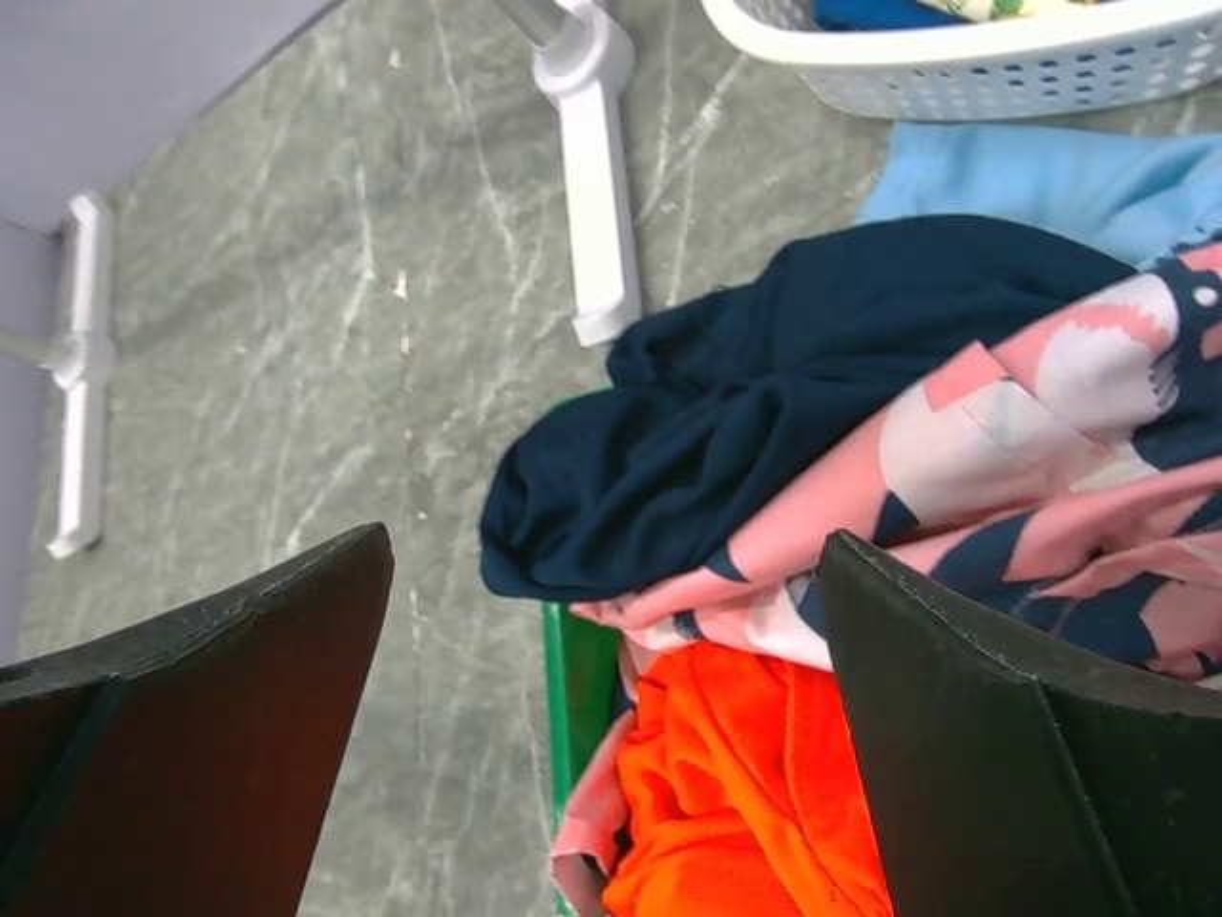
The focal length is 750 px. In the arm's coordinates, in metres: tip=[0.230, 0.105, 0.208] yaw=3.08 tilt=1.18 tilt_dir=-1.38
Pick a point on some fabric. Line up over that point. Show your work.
Fabric: pixel (617, 495)
Spot straight below the gripper: (763, 575)
Offset right in the picture ~ -0.042 m
Offset up in the picture ~ 0.026 m
Picture right, in the arm's axes = (cos(yaw), sin(yaw)) = (cos(3.08), sin(3.08)) = (-0.998, 0.062)
Picture up, in the arm's axes = (-sin(yaw), cos(yaw)) = (-0.062, -0.998)
Move = offset right * picture right + offset up * picture up = -0.042 * (-0.998, 0.062) + 0.026 * (-0.062, -0.998) = (0.040, -0.029) m
Goal = tip + move = (0.230, 0.105) + (0.040, -0.029) = (0.270, 0.076) m
Length of the move = sqrt(0.040**2 + (-0.029)**2) = 0.049 m
Lined up already (within 0.02 m)? 0.049 >= 0.02, so no
